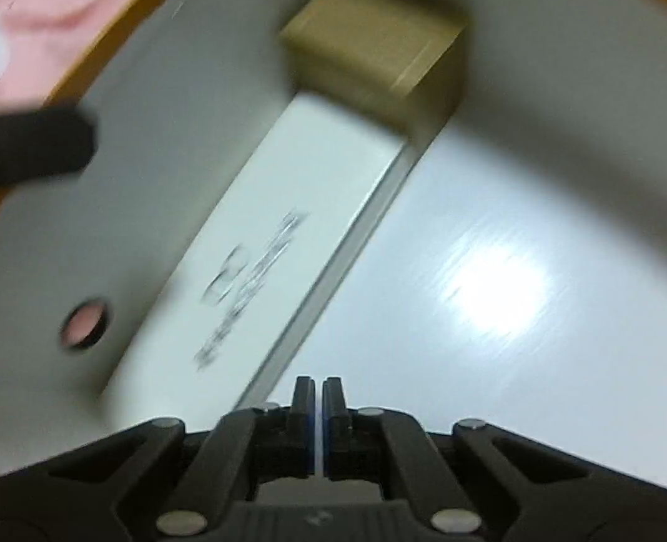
What's the spatial distance between pixel (235, 401) and pixel (641, 180)?
1. 6.2 cm
2. 12.6 cm
3. 8.8 cm
4. 18.1 cm
4
how far away is pixel (586, 468) from pixel (494, 185)
1. 20.4 cm
2. 14.0 cm
3. 9.6 cm
4. 29.9 cm
2
What distance separates pixel (494, 185) from the camera?
1. 18.3 cm
2. 26.7 cm
3. 39.0 cm
4. 57.0 cm
1
Report the depth value at pixel (339, 223).
1. 16.3 cm
2. 33.4 cm
3. 8.0 cm
1
Tell me how far into the scene pixel (235, 401) sits, measured from the camera.
1. 15.7 cm
2. 22.8 cm
3. 32.9 cm
1
